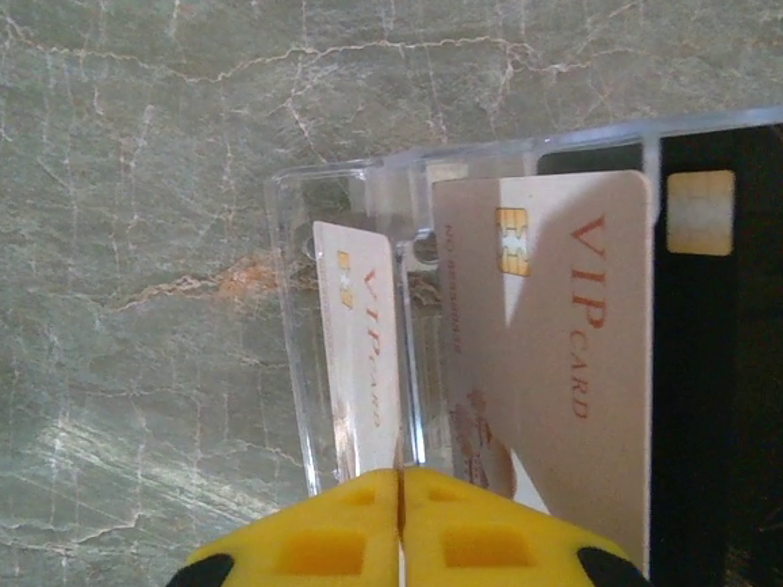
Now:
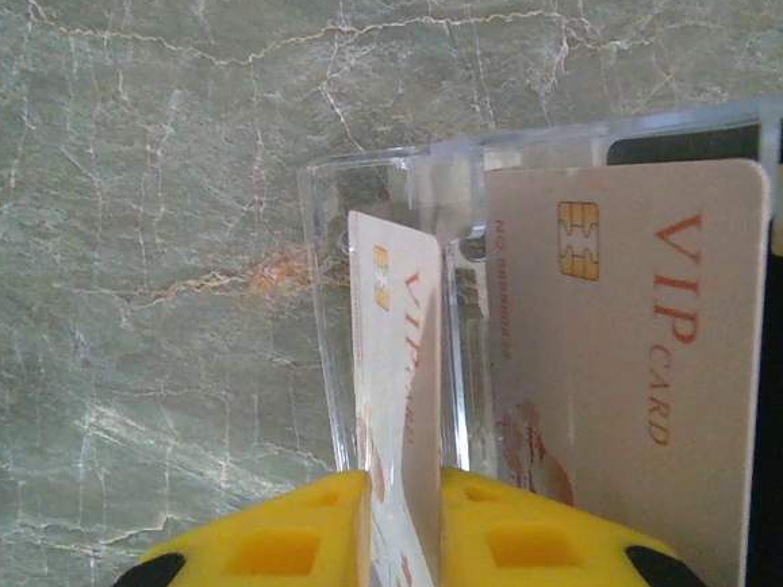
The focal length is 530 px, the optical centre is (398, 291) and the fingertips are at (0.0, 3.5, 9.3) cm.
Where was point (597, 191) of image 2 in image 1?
[525, 198]
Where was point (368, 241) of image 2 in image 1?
[332, 247]
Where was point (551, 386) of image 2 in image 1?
[493, 373]
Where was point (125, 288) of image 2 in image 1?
[99, 292]
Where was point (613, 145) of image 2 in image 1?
[541, 158]
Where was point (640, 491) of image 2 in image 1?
[567, 462]
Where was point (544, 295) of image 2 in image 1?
[485, 291]
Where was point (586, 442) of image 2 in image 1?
[523, 423]
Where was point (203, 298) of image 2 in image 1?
[175, 301]
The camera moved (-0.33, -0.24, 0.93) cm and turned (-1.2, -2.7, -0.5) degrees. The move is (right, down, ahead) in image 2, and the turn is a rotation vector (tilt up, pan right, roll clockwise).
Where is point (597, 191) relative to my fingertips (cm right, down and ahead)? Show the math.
In image 1: (525, 198)
Lens distortion: small
Corrected for the turn = (525, 198) rotated by (1.2, 2.7, 0.5) degrees = (553, 187)
Shift in x = 553 − 597 = -44 px
Pixels from centre = 553 − 398 = 155 px
Depth = (focal length × move right − pixels from centre × move ahead) ÷ shift = (530 × (-0.33) − 155 × 0.93) ÷ (-44) = (-174.9 − 144.15) ÷ (-44) = -319.05 ÷ (-44) = 7.3 cm
Right of the camera = (x − centre x) × depth ÷ focal length = (597 − 398) × 7.3 ÷ 530 = 2.7 cm
Down from the camera = (y − centre y) × depth ÷ focal length = (191 − 291) × 7.3 ÷ 530 = -1.4 cm
From the fingertips = (right, down, depth) − fingertips = (2.7, -1.4, 7.3) − (0.0, 3.5, 9.3) = (2.7, -4.9, -2.0) cm
Between the fingers? no
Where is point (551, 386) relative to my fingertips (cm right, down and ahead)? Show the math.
In image 1: (493, 373)
Lens distortion: small
Corrected for the turn = (493, 373) rotated by (1.2, 2.7, 0.5) degrees = (518, 363)
Shift in x = 518 − 551 = -33 px
Pixels from centre = 518 − 398 = 120 px
Depth = (focal length × move right − pixels from centre × move ahead) ÷ shift = (530 × (-0.33) − 120 × 0.93) ÷ (-33) = (-174.9 − 111.6) ÷ (-33) = -286.5 ÷ (-33) = 8.7 cm
Right of the camera = (x − centre x) × depth ÷ focal length = (551 − 398) × 8.7 ÷ 530 = 2.5 cm
Down from the camera = (y − centre y) × depth ÷ focal length = (386 − 291) × 8.7 ÷ 530 = 1.6 cm
From the fingertips = (right, down, depth) − fingertips = (2.5, 1.6, 8.7) − (0.0, 3.5, 9.3) = (2.5, -1.9, -0.6) cm
Between the fingers? no
